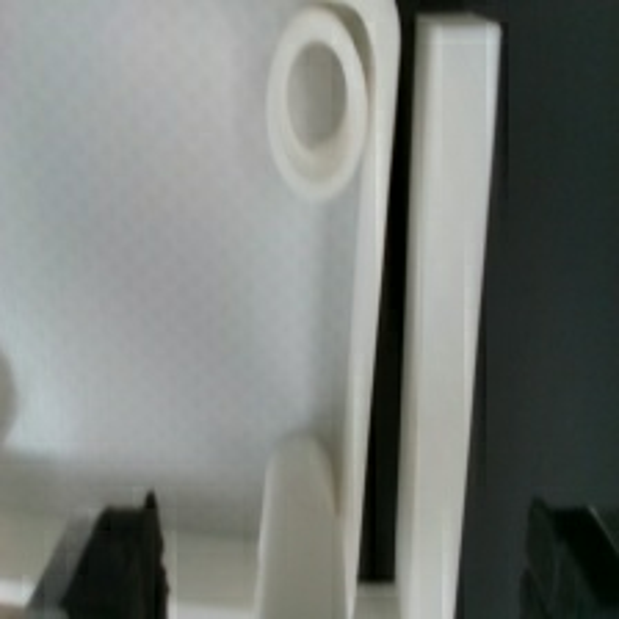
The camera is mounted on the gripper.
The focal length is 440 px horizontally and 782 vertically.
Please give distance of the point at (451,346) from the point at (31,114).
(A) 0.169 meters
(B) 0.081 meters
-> A
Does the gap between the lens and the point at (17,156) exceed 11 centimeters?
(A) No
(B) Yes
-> B
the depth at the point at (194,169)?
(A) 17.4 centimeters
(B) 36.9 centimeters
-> A
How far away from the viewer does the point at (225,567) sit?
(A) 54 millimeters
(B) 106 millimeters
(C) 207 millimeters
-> C
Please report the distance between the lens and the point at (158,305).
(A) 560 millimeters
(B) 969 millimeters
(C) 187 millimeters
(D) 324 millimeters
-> C
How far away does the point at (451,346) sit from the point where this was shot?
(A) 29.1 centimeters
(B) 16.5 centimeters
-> B
